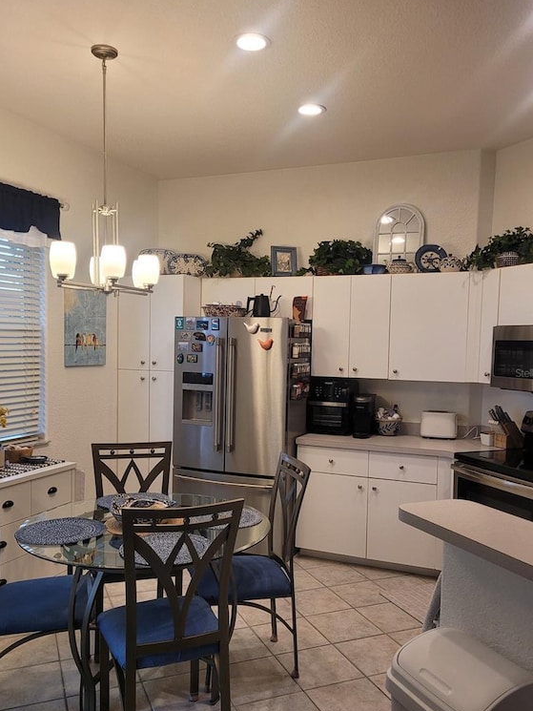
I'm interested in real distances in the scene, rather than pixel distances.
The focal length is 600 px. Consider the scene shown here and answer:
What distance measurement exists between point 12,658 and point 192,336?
7.57ft

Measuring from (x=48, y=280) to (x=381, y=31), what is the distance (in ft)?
8.32

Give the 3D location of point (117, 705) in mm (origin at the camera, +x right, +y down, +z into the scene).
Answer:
(-632, 1488, 2497)

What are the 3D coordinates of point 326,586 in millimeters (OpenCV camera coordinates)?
(385, 1481, 3808)

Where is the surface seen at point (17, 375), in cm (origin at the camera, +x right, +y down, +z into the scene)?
(-161, 13, 385)

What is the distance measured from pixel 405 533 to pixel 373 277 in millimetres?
1780

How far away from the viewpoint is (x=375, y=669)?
287cm

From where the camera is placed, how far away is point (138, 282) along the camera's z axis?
2.90 meters

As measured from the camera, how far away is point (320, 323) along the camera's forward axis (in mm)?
4452

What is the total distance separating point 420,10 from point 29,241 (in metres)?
2.63

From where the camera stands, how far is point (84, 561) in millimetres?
2187

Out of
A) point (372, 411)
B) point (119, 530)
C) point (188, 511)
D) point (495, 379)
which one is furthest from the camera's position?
point (372, 411)

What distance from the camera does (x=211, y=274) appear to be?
15.8 ft

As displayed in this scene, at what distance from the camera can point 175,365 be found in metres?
4.42

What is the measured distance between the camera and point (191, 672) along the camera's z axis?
2.59 metres

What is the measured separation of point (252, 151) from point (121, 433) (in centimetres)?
236

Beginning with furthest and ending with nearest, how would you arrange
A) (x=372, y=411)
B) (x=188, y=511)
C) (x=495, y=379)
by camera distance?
(x=372, y=411), (x=495, y=379), (x=188, y=511)

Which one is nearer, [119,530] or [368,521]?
[119,530]

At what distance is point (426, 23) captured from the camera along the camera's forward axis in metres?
2.58

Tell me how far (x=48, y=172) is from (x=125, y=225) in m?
0.86

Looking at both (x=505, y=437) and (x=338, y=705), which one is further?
(x=505, y=437)

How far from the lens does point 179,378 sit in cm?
441

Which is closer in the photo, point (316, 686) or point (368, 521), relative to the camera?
point (316, 686)
